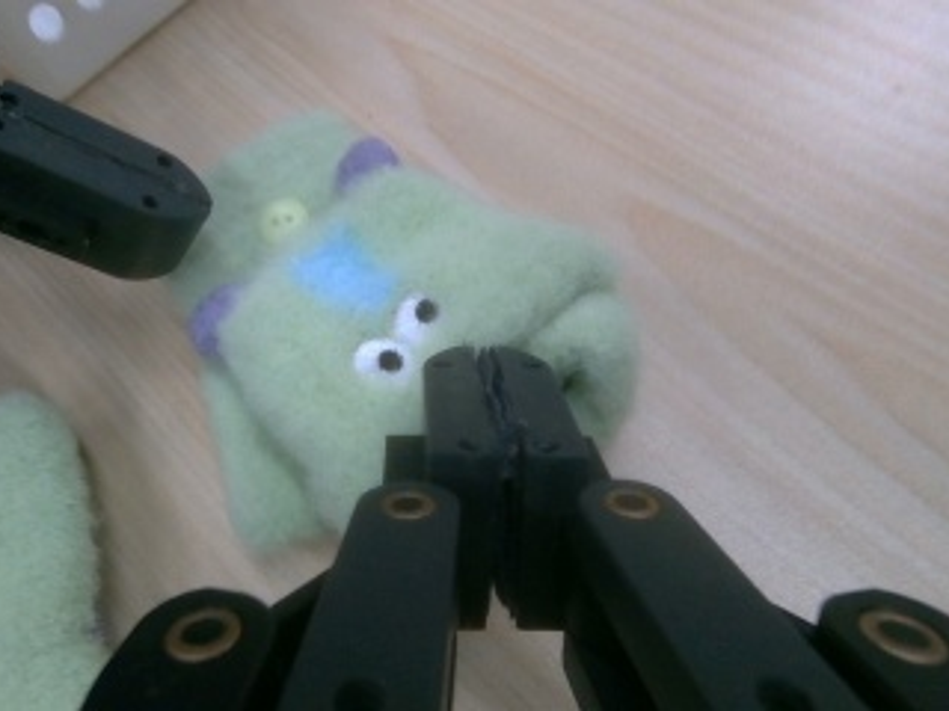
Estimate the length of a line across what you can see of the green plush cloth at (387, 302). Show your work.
Real size ≈ 7.2 cm
Endpoints: (206, 359), (588, 239)
Apparent size = √((588 − 206)² + (359 − 239)²) = 400 px
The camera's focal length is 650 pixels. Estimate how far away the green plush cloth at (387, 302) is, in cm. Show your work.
Depth = focal length × real size / apparent size = 650 × 7.2 / 400 = 11.7 cm
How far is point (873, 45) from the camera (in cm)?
15.6
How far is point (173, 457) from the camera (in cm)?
14.3
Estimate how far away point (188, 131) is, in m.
0.182
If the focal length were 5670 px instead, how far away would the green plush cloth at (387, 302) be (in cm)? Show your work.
Depth = focal length × real size / apparent size = 5670 × 7.2 / 400 = 102.1 cm
